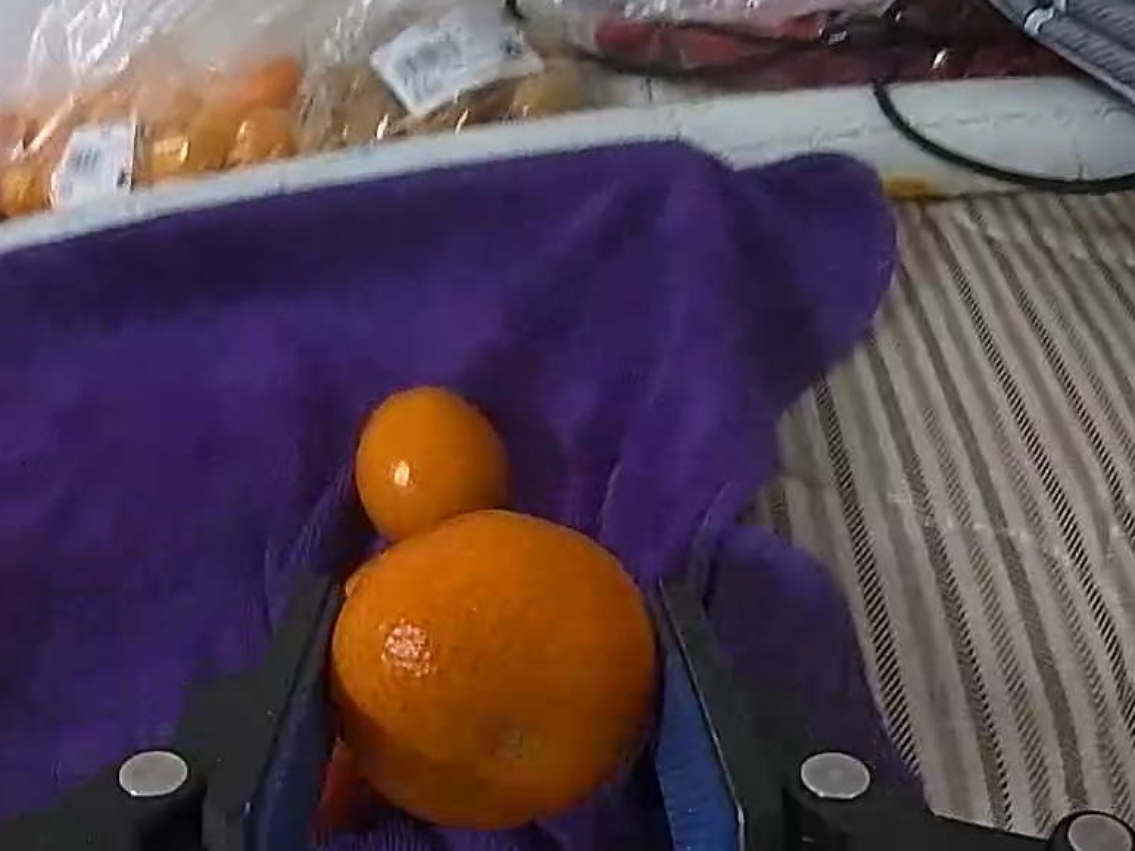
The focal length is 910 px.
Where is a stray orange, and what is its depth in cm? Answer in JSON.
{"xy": [430, 458], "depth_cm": 18.0}
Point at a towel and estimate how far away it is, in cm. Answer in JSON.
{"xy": [94, 443], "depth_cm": 24.9}
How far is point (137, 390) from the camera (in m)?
0.26
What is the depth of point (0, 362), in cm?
29.2
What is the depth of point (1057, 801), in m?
0.12
